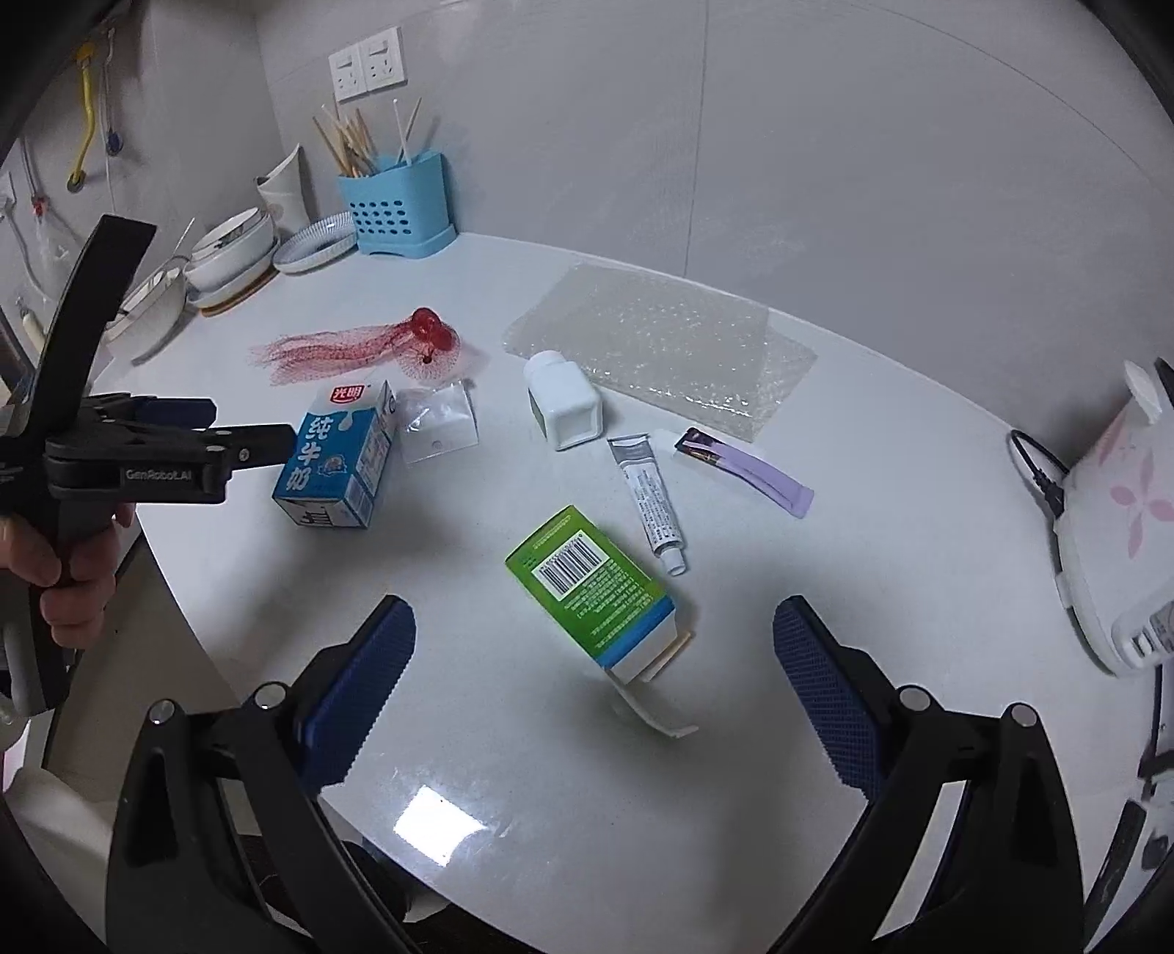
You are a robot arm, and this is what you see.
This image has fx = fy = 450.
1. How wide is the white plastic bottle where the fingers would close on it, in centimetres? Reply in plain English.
4.4 cm
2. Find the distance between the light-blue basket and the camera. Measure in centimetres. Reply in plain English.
Approximately 45.7 cm.
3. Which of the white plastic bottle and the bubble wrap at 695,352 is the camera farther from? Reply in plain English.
The bubble wrap is the farther one.
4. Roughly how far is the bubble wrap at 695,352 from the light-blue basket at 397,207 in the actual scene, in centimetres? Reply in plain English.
I'd say 41.6 cm.
